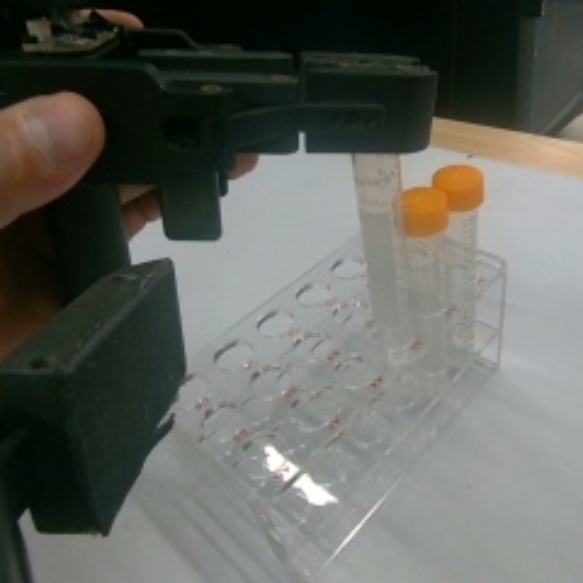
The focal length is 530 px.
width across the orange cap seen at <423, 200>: 1.5 cm.
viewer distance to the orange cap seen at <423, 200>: 20.1 cm.
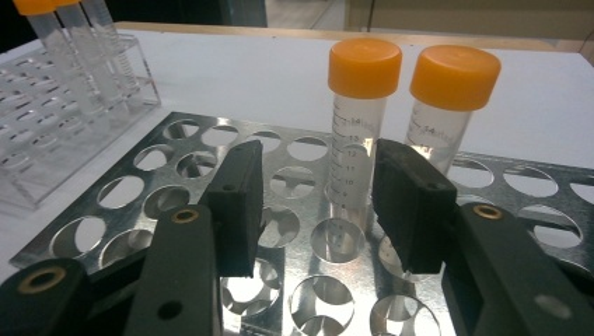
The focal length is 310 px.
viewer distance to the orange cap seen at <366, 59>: 8.1 cm.
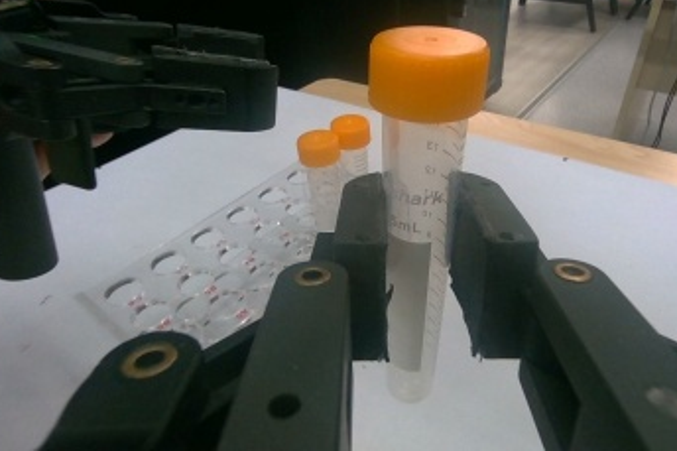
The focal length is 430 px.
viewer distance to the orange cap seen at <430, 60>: 6.2 cm.
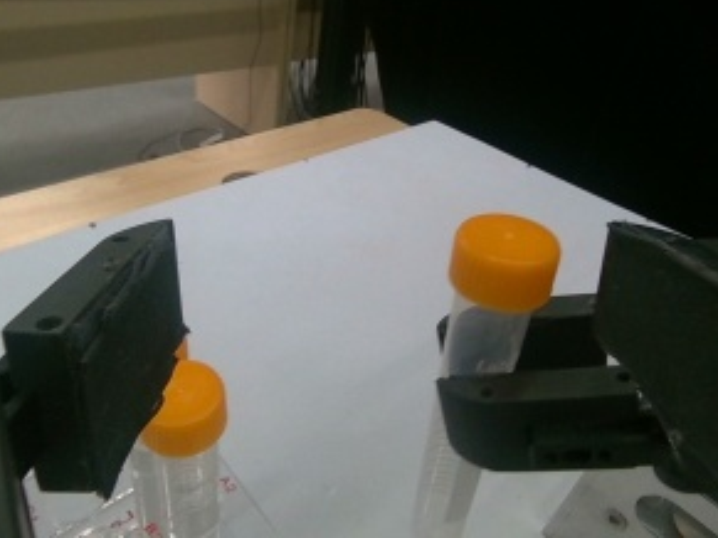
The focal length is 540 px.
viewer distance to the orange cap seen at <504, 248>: 10.7 cm.
